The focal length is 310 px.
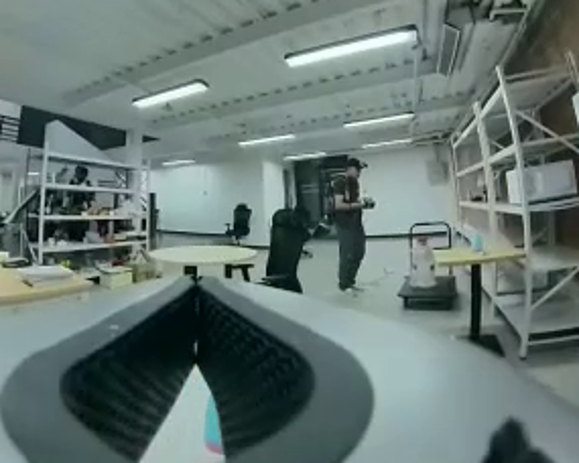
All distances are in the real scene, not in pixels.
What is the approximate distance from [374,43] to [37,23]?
312.4cm

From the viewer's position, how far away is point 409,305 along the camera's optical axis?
3595 mm

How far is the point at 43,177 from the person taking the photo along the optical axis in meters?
2.93

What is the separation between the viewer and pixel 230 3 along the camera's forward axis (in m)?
2.05

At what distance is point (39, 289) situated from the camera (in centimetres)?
126.6

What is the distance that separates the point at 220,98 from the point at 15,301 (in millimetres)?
4106

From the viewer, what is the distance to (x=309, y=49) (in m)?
2.47

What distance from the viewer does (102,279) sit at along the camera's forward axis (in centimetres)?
395.5

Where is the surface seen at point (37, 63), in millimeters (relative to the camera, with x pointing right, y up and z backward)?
(-2886, 1810, -2375)

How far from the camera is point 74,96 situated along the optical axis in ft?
10.89

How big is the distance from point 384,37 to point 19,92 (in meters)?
4.85

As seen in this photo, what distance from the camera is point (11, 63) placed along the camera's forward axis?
7.315 feet

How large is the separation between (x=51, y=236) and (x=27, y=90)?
224.2 cm

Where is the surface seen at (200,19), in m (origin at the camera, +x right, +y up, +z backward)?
(-0.723, 1.875, -2.211)

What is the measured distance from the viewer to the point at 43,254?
3.30 m

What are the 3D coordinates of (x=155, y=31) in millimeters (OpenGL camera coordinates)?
(-1209, 1866, -2274)
